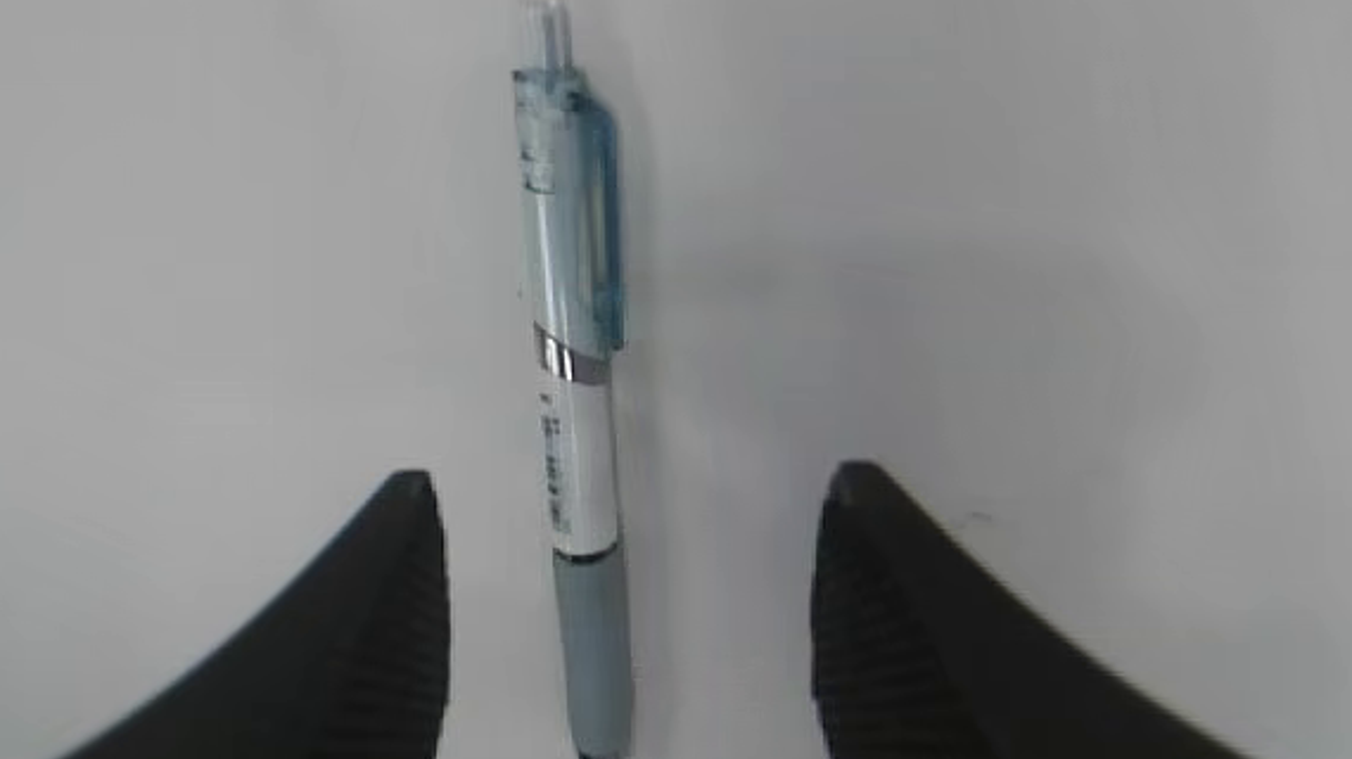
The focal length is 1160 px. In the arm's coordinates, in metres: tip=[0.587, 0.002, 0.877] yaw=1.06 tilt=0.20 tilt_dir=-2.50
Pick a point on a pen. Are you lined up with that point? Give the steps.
Pen: pixel (570, 193)
Spot straight below the gripper: (701, 248)
Error right in the picture ≈ -0.021 m
Error up in the picture ≈ 0.011 m
Picture right, in the arm's axes = (cos(yaw), sin(yaw)) = (cos(1.06), sin(1.06)) = (0.489, 0.872)
Picture up, in the arm's axes = (-sin(yaw), cos(yaw)) = (-0.872, 0.489)
Move = error right × picture right + error up × picture up = -0.021 × (0.489, 0.872) + 0.011 × (-0.872, 0.489) = (-0.020, -0.013) m
Goal = tip + move = (0.587, 0.002) + (-0.020, -0.013) = (0.567, -0.011) m
Length of the move = √((-0.020)² + (-0.013)²) = 0.024 m
Lined up (within 0.02 m)? 0.024 ≥ 0.02, so no
